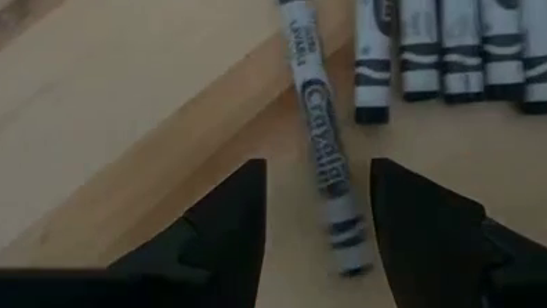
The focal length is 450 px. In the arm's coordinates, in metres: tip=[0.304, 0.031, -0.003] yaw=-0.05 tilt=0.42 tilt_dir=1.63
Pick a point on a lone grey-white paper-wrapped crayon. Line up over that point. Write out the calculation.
Lone grey-white paper-wrapped crayon: at (312, 90)
Going straight down, the gripper lands at: (327, 183)
Gap right in the image ~ -0.004 m
Gap up in the image ~ 0.023 m
Image right, in the arm's axes = (cos(yaw), sin(yaw)) = (cos(-0.05), sin(-0.05)) = (0.999, -0.050)
Image up, in the arm's axes = (-sin(yaw), cos(yaw)) = (0.050, 0.999)
Move = gap right * image right + gap up * image up = -0.004 * (0.999, -0.050) + 0.023 * (0.050, 0.999) = (-0.003, 0.023) m
Target = tip + move = (0.304, 0.031) + (-0.003, 0.023) = (0.301, 0.054) m
Distance to move = sqrt((-0.003)**2 + 0.023**2) = 0.023 m
Lined up before moving (within 0.02 m)? 0.023 >= 0.02, so no
